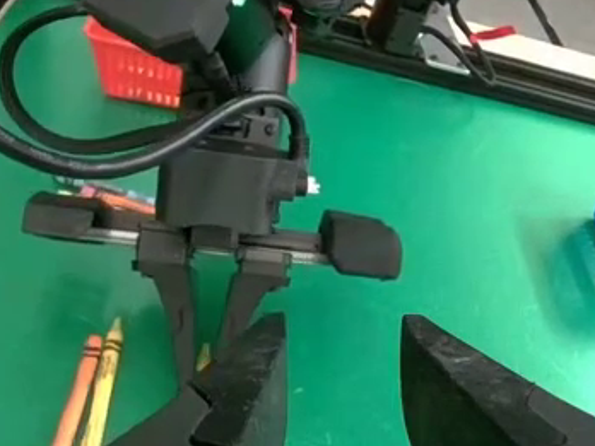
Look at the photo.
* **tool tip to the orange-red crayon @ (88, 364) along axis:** 14.9cm
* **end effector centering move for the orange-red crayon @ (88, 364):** left 12.0cm, then down 9.9cm
